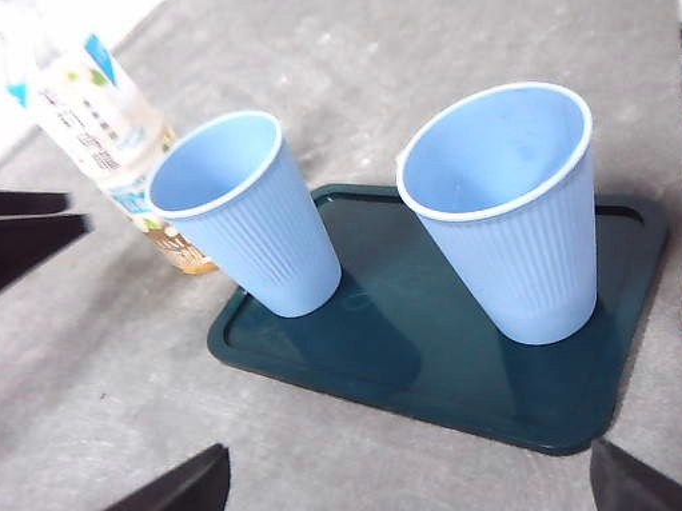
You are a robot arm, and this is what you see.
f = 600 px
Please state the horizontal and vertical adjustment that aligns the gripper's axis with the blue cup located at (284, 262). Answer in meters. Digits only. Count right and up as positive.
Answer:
(-0.074, -0.026)
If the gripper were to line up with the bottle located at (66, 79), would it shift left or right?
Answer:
left
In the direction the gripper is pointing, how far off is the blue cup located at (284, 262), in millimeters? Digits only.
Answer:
237
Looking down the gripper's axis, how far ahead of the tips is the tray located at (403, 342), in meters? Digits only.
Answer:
0.219
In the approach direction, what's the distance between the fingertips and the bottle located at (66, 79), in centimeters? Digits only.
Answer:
27.1
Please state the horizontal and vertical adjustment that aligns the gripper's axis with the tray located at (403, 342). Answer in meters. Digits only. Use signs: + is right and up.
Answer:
(-0.004, -0.069)
